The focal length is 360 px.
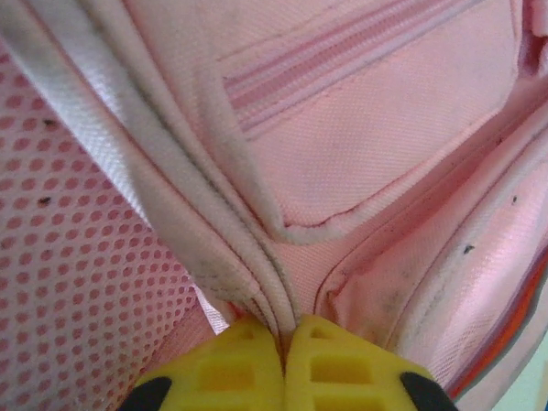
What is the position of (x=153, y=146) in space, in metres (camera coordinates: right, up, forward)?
(-0.021, 0.011, 0.064)

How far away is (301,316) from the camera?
88 millimetres

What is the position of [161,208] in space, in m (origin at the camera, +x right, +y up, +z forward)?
(-0.021, 0.000, 0.068)

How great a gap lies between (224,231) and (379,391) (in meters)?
0.040

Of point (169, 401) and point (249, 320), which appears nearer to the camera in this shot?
point (169, 401)

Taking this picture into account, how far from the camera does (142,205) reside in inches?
2.66

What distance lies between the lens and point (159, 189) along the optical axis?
66mm

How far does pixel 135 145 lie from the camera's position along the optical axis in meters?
0.063

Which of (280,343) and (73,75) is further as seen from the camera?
(280,343)

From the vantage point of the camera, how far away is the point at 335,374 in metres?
0.071

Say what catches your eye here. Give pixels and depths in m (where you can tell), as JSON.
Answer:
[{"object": "bag", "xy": [251, 257], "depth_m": 0.076}, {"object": "pink mesh panel", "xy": [68, 257]}]

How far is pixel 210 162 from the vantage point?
0.070 metres

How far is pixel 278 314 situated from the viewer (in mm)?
80

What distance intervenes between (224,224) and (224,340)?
0.084 feet

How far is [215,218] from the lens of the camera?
0.071 meters

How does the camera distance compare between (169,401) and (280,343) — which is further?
(280,343)

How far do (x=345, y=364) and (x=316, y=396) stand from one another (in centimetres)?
1.5

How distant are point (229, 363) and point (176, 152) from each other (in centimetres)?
4.2
